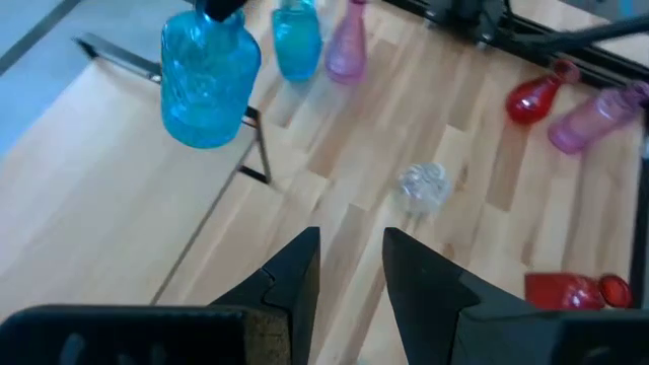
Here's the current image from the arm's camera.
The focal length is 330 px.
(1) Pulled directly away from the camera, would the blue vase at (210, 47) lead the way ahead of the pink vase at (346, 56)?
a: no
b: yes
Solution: a
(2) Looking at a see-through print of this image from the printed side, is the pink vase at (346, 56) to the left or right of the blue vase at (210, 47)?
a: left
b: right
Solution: b
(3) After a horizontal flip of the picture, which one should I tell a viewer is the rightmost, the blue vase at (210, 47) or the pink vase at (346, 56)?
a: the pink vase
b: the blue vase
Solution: b
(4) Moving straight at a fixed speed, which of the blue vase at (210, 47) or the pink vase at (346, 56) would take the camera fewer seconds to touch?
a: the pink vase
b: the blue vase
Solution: b
